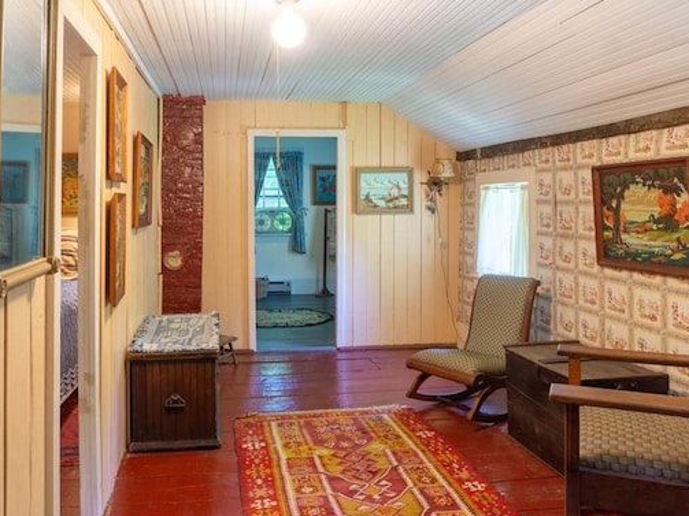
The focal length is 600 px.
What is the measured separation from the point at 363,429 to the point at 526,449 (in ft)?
2.99

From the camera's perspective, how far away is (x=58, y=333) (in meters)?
1.66

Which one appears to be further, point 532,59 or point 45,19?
point 532,59

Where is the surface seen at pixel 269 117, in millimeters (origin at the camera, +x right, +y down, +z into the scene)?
(-684, -1278, 5388)

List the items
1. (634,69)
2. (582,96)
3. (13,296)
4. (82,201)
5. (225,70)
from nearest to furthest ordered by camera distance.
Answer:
1. (13,296)
2. (82,201)
3. (634,69)
4. (582,96)
5. (225,70)

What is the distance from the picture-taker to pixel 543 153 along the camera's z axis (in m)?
4.26

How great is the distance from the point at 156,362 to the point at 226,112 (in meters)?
2.79

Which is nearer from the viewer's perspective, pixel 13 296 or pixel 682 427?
pixel 13 296

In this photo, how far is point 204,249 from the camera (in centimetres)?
533

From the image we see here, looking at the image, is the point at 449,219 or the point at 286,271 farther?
the point at 286,271

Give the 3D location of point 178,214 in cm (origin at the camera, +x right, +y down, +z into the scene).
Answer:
(-140, -37, 499)

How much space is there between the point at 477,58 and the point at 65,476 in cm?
326

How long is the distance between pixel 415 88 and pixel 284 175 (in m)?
4.46

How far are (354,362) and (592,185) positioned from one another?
2.47 m

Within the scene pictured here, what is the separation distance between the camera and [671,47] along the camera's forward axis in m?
2.58

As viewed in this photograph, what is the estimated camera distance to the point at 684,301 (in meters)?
3.02

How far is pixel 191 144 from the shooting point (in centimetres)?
500

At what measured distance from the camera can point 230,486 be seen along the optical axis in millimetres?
2845

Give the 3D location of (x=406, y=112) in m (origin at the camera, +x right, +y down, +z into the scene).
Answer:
(0.55, -1.29, 5.35)

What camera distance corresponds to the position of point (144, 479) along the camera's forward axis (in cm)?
290

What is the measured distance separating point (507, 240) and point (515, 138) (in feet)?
2.60

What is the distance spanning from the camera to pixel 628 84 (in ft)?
9.95

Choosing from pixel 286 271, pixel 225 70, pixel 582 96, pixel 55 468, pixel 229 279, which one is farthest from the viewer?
pixel 286 271
